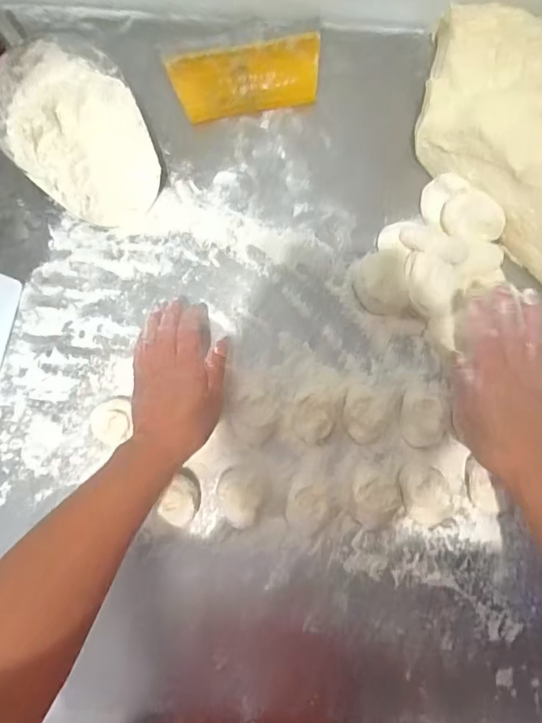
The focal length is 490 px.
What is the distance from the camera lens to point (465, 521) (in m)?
0.475

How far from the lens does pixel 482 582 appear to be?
18.13 inches

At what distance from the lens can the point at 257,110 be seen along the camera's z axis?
22.57 inches

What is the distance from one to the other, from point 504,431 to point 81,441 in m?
0.389

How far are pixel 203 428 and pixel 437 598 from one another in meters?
0.273

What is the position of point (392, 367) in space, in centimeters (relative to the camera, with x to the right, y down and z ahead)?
(12.5, 0.7, 51.0)

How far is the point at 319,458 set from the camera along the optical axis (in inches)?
19.11

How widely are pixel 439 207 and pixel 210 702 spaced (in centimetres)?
54.0

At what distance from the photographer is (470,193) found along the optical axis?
499 millimetres

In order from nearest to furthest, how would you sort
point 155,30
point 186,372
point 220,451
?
point 186,372, point 220,451, point 155,30

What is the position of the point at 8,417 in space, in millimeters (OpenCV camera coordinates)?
(-267, 57, 501)

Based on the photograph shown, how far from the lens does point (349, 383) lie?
1.645 ft

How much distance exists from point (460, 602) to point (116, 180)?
55.1 centimetres

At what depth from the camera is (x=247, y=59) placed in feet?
1.941

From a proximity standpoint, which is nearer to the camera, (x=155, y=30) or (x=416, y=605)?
(x=416, y=605)

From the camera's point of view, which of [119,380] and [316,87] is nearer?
[119,380]

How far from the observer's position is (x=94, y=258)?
21.46 inches

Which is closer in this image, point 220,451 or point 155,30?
point 220,451

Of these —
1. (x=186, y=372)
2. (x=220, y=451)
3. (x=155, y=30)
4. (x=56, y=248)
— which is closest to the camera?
(x=186, y=372)

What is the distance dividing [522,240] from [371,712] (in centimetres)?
47.8

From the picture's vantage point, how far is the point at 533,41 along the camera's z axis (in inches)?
19.18

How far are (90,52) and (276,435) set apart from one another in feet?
1.517

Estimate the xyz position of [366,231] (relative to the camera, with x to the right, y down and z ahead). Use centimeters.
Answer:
(10.4, -14.2, 53.9)
